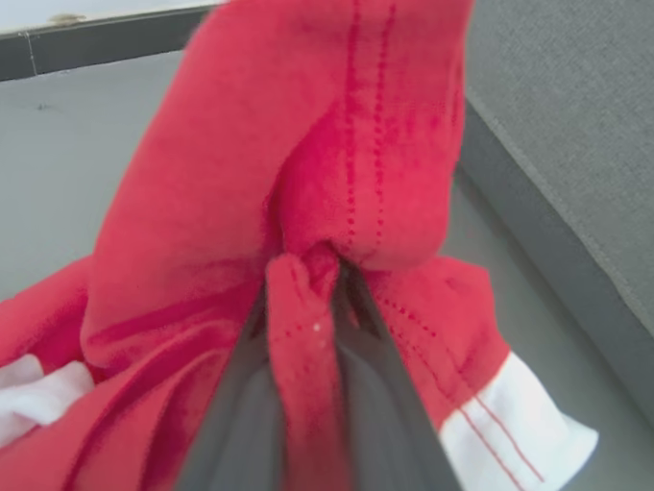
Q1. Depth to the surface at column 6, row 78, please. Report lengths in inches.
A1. It's 15.2 inches away.

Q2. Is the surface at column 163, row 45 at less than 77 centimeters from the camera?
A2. yes

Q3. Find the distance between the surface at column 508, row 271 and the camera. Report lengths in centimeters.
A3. It's about 47.5 centimeters away.

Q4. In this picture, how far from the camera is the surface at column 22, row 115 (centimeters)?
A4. Roughly 38.6 centimeters.

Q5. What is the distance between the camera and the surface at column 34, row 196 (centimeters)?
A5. Its depth is about 35.8 centimeters.

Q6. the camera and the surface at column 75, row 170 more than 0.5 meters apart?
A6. no

